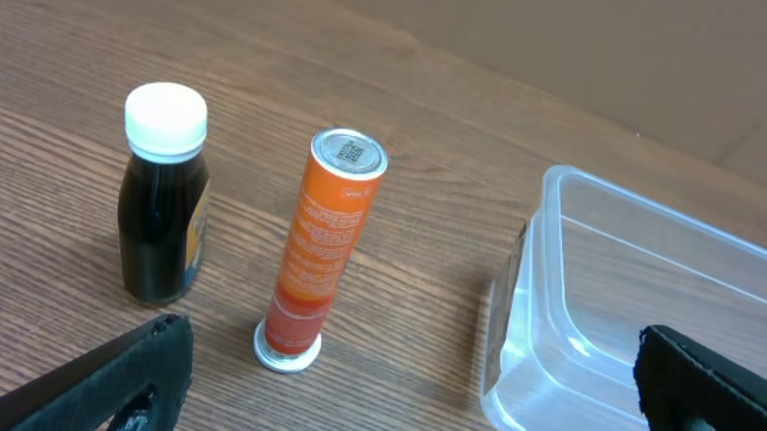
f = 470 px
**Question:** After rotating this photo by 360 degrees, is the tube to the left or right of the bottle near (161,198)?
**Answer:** Right.

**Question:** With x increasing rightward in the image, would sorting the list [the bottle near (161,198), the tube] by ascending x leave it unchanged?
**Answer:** Yes.

